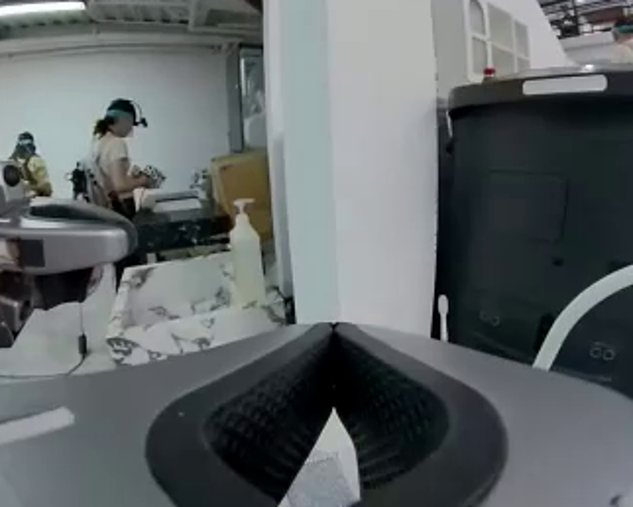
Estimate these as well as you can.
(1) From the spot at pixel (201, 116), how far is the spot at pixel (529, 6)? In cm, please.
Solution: 401 centimetres
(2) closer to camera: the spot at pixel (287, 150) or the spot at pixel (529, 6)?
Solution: The spot at pixel (287, 150)
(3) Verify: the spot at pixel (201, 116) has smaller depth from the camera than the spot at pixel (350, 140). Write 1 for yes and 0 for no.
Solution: 0
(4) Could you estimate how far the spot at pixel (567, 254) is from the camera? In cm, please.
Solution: 44 centimetres
